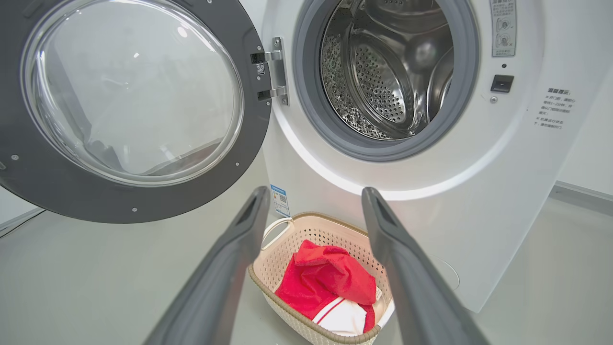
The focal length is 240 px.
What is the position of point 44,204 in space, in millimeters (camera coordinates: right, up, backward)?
(-349, -44, -297)

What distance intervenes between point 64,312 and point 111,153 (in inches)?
19.62

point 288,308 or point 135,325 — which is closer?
point 288,308

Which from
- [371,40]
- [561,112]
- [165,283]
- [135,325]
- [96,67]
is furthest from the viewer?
[371,40]

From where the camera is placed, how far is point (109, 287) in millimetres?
557

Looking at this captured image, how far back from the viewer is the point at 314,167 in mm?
525

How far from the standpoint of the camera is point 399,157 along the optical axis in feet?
1.314

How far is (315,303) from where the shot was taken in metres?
0.423

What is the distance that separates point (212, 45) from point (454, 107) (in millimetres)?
352

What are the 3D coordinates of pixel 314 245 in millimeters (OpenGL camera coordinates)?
(16, -137, -434)

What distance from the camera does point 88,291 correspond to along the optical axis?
1.798 ft

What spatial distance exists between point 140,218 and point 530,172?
0.569 meters

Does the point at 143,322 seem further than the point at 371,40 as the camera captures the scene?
No

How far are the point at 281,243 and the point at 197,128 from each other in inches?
11.64

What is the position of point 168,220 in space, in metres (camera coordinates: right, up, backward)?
(-0.437, -0.158, -0.745)

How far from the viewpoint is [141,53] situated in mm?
291

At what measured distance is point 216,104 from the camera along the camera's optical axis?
1.223 ft

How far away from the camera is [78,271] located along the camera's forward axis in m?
0.600

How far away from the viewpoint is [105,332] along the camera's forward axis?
1.525 feet

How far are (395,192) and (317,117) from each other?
0.695 ft

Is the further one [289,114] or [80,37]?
[289,114]

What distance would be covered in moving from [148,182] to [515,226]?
20.70 inches

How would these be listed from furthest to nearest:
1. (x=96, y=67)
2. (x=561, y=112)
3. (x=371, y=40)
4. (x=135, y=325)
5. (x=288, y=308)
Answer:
(x=371, y=40) → (x=135, y=325) → (x=288, y=308) → (x=96, y=67) → (x=561, y=112)
